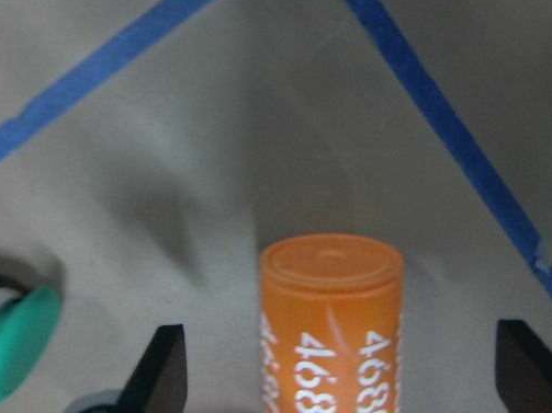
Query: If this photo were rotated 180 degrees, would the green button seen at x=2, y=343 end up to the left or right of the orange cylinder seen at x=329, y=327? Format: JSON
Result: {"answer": "right"}
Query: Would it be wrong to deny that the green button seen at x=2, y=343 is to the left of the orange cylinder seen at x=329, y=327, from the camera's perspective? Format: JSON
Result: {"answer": "yes"}
